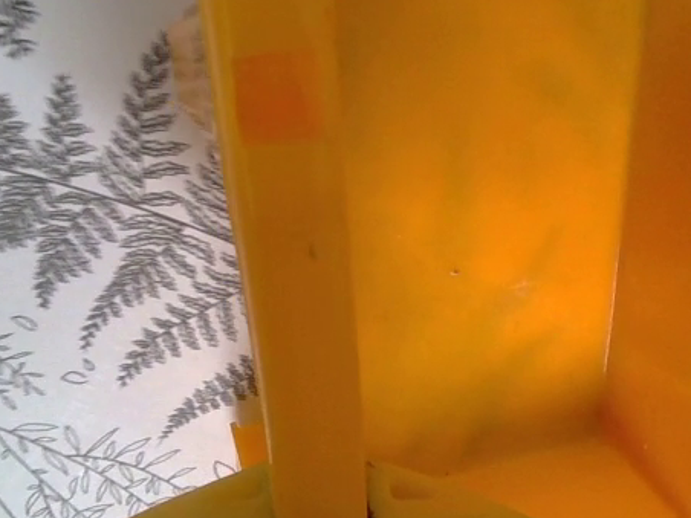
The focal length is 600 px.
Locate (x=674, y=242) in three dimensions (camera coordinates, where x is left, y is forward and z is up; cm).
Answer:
(-8.1, 15.0, 0.4)

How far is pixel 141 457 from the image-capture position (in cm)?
14.2

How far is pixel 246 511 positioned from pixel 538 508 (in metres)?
0.118

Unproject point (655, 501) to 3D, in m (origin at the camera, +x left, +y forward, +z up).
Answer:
(-0.084, 0.164, -0.066)

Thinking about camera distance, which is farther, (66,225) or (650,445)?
(650,445)

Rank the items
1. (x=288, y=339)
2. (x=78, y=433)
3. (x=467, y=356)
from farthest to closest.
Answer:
(x=467, y=356) > (x=78, y=433) > (x=288, y=339)

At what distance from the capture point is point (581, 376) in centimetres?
17.4

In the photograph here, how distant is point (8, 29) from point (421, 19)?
0.269 ft

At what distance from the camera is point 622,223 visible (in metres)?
0.160

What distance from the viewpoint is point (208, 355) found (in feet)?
0.458

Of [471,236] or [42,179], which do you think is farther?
[471,236]

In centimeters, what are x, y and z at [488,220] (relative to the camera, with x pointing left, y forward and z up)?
(-3.5, 14.9, 0.9)

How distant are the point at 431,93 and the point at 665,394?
0.101 meters

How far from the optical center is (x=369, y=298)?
14.7 centimetres

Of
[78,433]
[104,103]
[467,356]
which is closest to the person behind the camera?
[104,103]

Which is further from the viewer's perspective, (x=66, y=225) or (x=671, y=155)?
(x=671, y=155)

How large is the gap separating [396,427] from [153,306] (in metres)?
0.073

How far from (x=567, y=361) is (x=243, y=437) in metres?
0.093

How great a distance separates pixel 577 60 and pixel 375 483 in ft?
0.363

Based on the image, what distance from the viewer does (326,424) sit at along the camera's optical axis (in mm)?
63

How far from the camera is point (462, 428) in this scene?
0.167 meters

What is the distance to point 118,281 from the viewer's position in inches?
5.01

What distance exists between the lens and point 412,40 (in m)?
0.130
